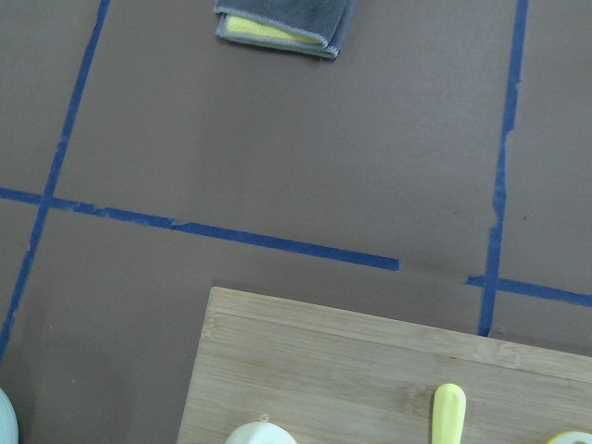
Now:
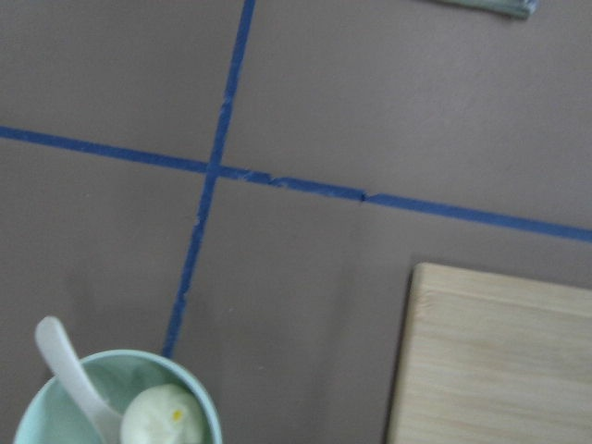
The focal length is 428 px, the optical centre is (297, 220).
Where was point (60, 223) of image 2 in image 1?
out of view
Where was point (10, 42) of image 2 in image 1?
out of view
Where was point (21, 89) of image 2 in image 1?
out of view
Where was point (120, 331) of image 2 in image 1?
out of view
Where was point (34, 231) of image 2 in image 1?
out of view
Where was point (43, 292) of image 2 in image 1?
out of view
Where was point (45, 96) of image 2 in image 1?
out of view
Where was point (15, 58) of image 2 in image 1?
out of view
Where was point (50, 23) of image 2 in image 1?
out of view
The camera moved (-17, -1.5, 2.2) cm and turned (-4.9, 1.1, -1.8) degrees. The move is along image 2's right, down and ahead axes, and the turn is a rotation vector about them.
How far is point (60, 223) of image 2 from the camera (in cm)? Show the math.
In image 1: out of view, so can't triangulate
Estimated depth: about 37.0 cm
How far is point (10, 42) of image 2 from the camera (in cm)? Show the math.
In image 1: out of view, so can't triangulate
Estimated depth: about 39.5 cm
